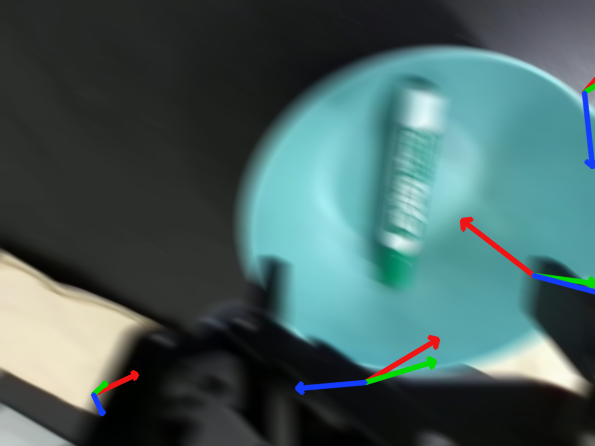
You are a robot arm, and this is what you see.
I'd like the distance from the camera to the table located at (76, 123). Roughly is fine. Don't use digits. twenty-six centimetres
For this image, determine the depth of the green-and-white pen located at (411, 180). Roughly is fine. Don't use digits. twenty-four centimetres
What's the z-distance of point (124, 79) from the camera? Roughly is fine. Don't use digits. twenty-four centimetres
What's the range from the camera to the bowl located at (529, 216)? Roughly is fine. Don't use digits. twenty-six centimetres
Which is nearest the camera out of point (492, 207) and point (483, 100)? point (483, 100)
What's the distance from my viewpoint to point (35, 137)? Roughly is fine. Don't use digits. twenty-six centimetres
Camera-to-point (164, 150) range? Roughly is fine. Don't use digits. twenty-six centimetres
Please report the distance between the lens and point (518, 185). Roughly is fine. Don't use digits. twenty-six centimetres
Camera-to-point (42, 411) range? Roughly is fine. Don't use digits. thirty-nine centimetres
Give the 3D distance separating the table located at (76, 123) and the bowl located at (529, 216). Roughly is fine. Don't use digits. twenty-six centimetres
